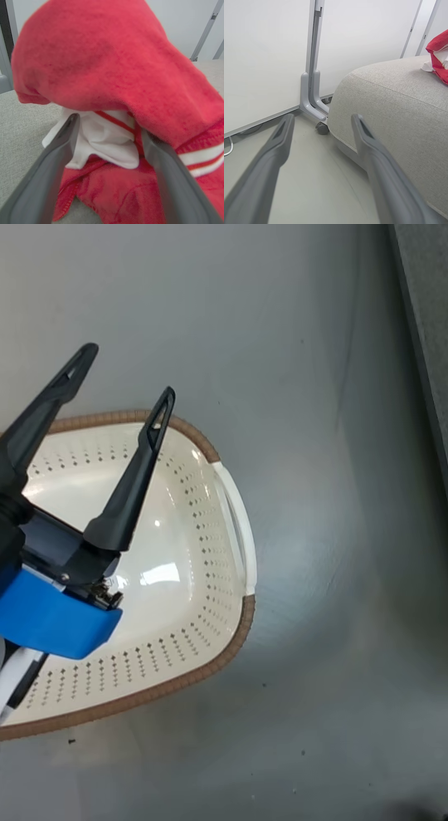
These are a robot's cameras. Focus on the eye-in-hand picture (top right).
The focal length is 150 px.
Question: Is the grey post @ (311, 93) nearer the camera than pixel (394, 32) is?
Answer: yep

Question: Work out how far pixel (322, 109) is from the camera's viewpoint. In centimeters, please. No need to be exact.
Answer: 77 centimeters

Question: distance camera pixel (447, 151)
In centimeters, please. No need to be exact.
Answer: 31 centimeters

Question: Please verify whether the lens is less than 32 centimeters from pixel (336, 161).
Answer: nope

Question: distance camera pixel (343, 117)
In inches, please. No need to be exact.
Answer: 19 inches

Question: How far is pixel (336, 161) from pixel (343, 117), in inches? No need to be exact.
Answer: 8 inches

